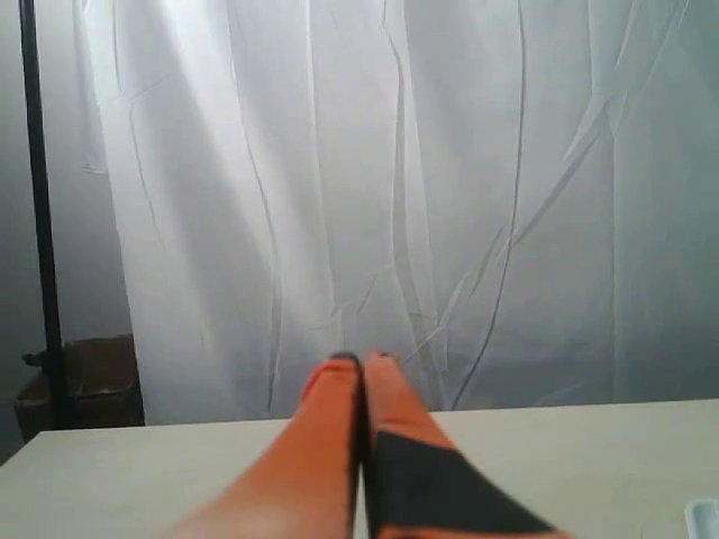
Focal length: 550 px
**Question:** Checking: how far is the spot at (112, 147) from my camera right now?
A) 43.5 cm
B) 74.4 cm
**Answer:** B)

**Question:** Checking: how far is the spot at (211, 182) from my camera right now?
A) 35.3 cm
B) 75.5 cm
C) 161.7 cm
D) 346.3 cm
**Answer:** B)

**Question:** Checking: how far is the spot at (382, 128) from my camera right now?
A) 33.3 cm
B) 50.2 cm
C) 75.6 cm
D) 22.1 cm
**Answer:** C)

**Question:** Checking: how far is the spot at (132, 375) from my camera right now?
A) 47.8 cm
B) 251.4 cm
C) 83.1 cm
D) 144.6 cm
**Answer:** C)

